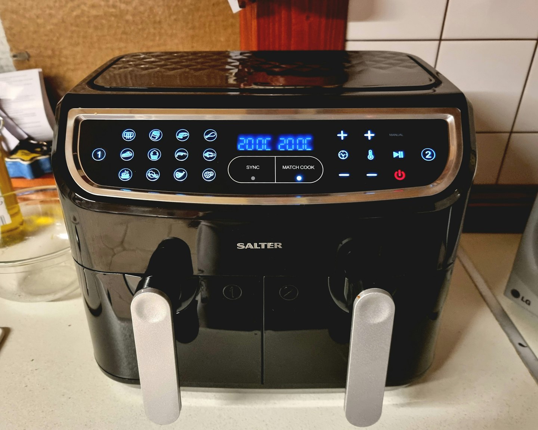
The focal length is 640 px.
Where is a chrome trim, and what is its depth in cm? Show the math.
Pixel: (269, 116)
Edge pixels: (65, 150), (460, 150)
Apparent size = 460 - 65 = 395 px
Actual size ≈ 33.6 cm
Depth = focal length * actual size / apparent size = 640 * 33.6 / 395 = 54.4 cm
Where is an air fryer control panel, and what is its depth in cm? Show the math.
Pixel: (261, 155)
Edge pixels: (78, 155), (447, 155)
Apparent size = 447 - 78 = 369 px
Actual size ≈ 31.4 cm
Depth = focal length * actual size / apparent size = 640 * 31.4 / 369 = 54.5 cm
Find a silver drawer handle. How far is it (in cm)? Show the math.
Pixel: (368, 356)
Edge pixels: (361, 426), (376, 288)
Apparent size = sqrt((376 - 361)^2 + (426 - 288)^2) = 139 px
Actual size ≈ 11.7 cm
Depth = focal length * actual size / apparent size = 640 * 11.7 / 139 = 53.9 cm
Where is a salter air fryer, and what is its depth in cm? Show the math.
Pixel: (266, 219)
Edge pixels: (65, 219), (463, 215)
Apparent size = sqrt((463 - 65)^2 + (219 - 215)^2) = 398 px
Actual size ≈ 34.3 cm
Depth = focal length * actual size / apparent size = 640 * 34.3 / 398 = 55.2 cm
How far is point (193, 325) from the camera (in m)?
0.611
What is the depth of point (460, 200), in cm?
55.5
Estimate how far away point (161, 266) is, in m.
0.554
